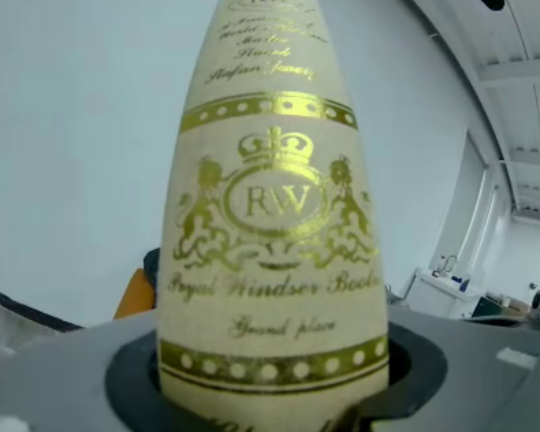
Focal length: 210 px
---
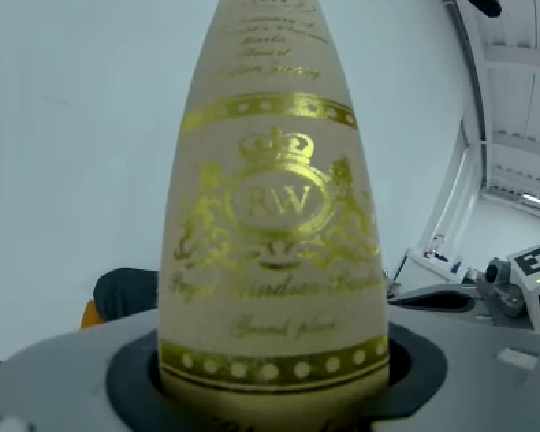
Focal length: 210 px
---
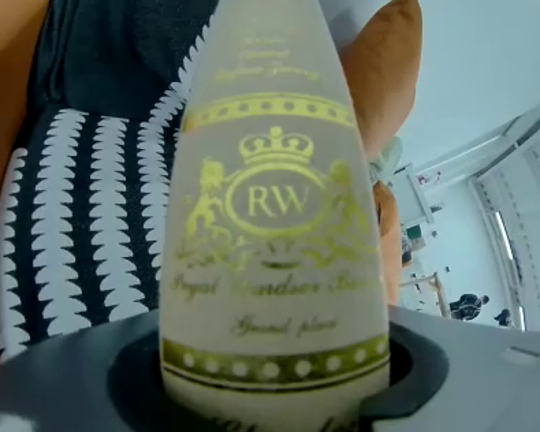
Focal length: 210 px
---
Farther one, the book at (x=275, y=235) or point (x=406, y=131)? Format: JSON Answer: {"estimate": "point (x=406, y=131)"}
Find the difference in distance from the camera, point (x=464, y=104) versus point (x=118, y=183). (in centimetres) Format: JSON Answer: {"estimate_cm": 44.4}
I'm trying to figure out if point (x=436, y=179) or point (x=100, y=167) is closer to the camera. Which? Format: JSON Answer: {"estimate": "point (x=100, y=167)"}
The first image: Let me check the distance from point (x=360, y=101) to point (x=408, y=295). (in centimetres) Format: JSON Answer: {"estimate_cm": 156.8}
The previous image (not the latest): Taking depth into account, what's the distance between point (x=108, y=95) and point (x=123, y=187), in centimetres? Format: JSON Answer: {"estimate_cm": 20.3}
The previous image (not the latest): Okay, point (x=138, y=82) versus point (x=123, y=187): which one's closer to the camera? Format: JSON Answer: {"estimate": "point (x=138, y=82)"}
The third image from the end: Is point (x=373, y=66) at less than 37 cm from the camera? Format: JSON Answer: {"estimate": false}
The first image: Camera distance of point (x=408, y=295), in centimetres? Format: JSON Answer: {"estimate_cm": 148.8}
